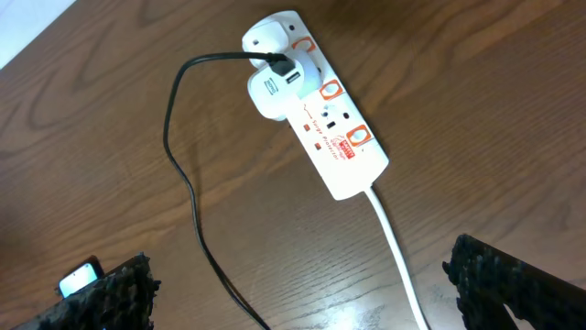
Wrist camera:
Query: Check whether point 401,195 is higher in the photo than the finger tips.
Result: Yes.
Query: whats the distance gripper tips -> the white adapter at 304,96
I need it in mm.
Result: 209 millimetres.
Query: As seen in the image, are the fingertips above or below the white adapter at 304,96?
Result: Below.
